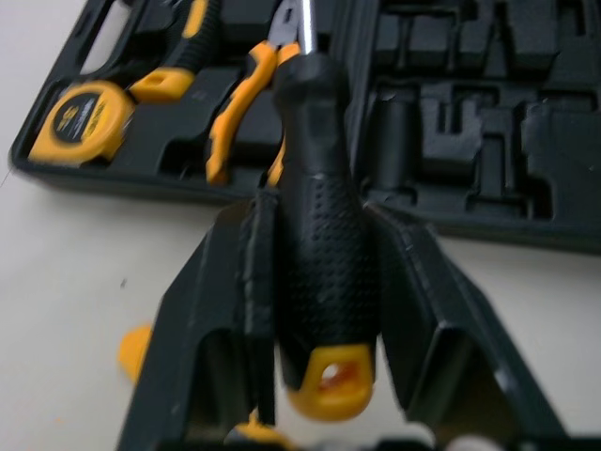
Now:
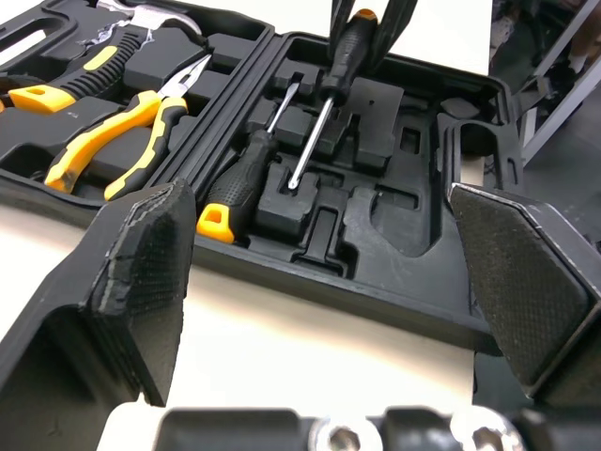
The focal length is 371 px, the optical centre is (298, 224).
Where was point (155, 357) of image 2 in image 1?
on the gripper
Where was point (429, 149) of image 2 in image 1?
[598, 24]
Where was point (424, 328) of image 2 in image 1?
out of view
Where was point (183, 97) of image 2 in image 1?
[295, 41]
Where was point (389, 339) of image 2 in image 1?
[594, 271]
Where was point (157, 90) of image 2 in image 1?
[265, 40]
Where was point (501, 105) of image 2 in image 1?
out of view
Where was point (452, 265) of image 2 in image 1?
out of view
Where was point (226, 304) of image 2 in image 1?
hidden
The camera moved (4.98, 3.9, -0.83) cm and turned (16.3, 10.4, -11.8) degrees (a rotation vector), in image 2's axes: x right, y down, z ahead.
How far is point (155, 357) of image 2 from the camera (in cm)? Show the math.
In image 1: it moves with the camera, so can't triangulate
Depth by eye ≈ 6.7 cm
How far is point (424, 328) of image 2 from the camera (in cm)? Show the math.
In image 1: out of view, so can't triangulate
Depth by eye ≈ 18.1 cm
